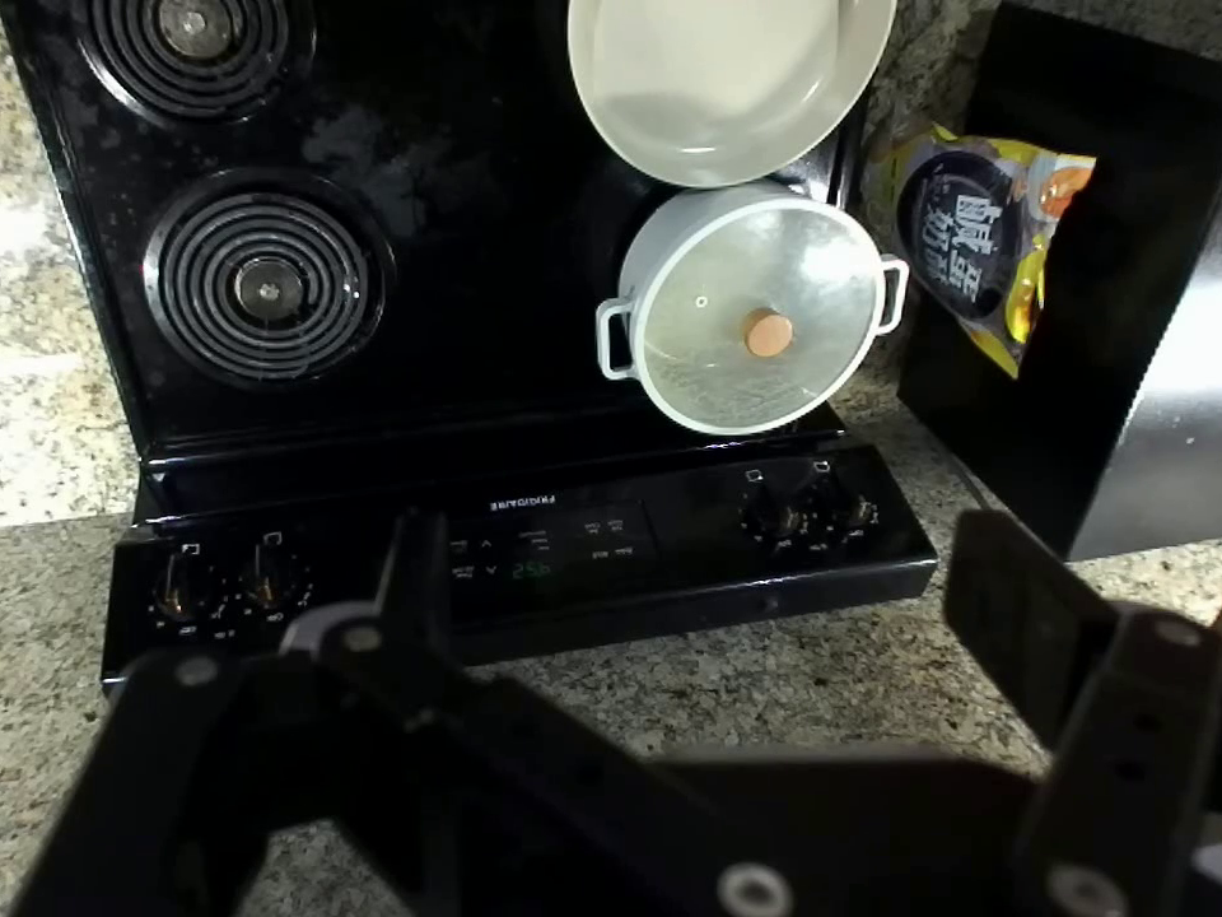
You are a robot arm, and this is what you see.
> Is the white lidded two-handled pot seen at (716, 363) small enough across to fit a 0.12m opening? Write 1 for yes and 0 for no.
0
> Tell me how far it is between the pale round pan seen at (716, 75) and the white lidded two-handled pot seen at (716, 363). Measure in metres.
roughly 0.254m
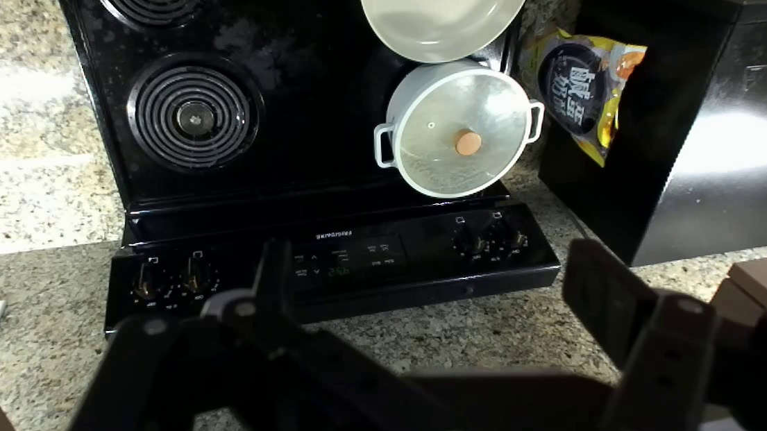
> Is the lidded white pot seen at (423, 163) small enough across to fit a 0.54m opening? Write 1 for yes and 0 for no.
1
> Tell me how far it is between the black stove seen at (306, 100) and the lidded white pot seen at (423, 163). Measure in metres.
roughly 0.229m
